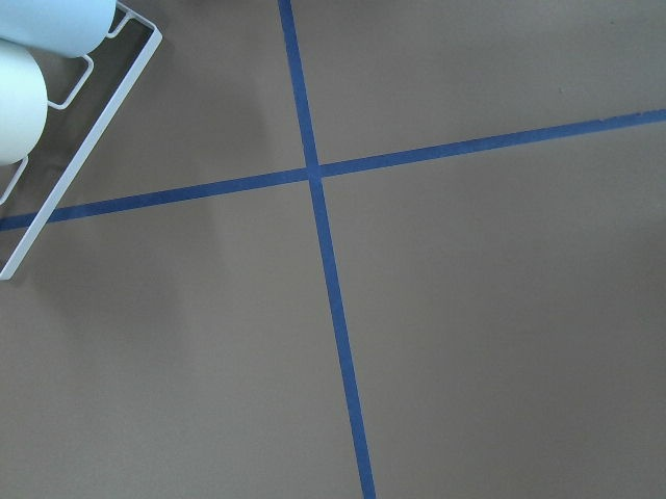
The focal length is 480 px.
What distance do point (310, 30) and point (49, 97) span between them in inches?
8.20

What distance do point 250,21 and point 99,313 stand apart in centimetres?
25.7

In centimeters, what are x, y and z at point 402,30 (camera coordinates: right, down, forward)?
(5.4, -17.6, 38.4)

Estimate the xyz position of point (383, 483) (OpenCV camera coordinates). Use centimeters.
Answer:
(3.9, 18.1, 37.7)

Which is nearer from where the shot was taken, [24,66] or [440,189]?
[24,66]

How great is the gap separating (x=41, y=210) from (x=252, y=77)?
0.191 metres

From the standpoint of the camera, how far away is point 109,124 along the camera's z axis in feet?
1.233

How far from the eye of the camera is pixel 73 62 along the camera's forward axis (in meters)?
0.372

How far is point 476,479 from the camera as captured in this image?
1.243 feet

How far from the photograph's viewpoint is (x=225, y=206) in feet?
1.239

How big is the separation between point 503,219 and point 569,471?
20.6 cm

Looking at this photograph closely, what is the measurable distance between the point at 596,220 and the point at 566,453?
18.6 centimetres

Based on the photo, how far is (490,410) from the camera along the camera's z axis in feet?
1.247

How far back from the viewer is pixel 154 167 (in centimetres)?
37.7

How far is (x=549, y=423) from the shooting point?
38.1cm

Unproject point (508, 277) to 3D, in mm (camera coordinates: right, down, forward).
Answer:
(138, 20, 382)

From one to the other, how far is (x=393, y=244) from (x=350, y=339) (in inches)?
3.22

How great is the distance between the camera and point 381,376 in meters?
0.379

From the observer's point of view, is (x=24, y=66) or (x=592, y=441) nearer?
(x=24, y=66)

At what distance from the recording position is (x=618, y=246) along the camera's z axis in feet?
1.263
